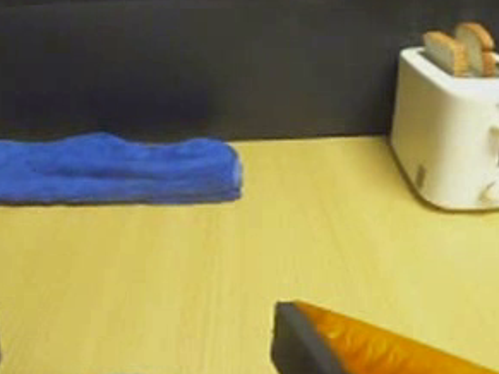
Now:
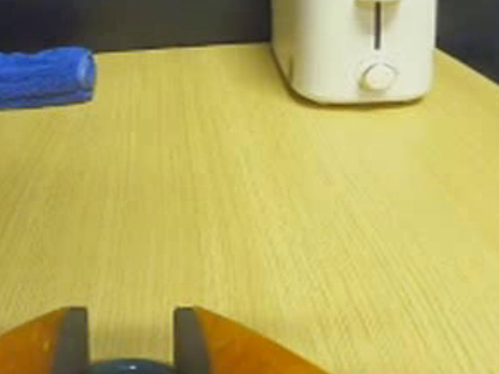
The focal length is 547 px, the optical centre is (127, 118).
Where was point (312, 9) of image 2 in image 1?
[450, 132]
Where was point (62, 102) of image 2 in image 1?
[215, 200]
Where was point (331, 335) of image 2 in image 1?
out of view
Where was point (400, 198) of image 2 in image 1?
out of view
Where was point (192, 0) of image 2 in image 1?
[326, 98]
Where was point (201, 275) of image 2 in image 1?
out of view
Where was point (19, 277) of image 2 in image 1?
out of view
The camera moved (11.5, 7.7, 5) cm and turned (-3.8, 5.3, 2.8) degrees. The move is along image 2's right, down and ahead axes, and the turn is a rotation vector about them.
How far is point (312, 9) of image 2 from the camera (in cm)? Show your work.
In image 1: (450, 132)
Lens distortion: too large to triangulate
Depth by eye ≈ 46.0 cm
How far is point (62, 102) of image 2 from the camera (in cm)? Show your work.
In image 1: (215, 200)
Lens distortion: too large to triangulate
Depth by eye ≈ 57.2 cm
